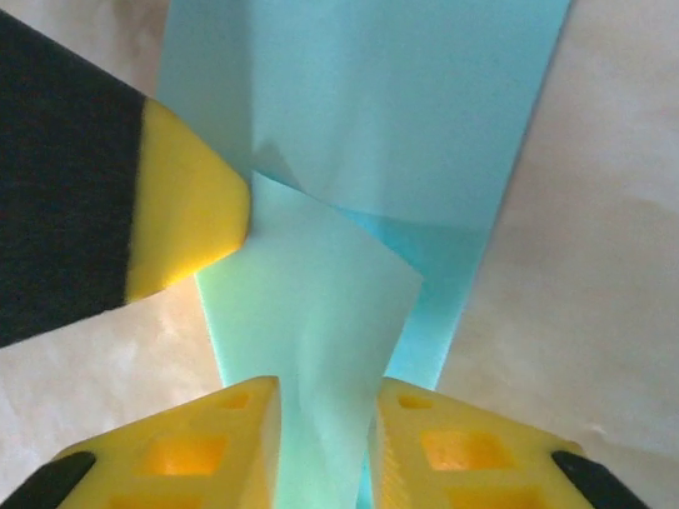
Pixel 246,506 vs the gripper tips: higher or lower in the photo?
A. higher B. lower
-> B
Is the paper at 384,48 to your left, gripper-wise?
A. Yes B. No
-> B
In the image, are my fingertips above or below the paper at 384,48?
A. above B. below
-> B
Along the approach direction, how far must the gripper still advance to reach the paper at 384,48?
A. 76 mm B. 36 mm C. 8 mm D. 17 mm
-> B
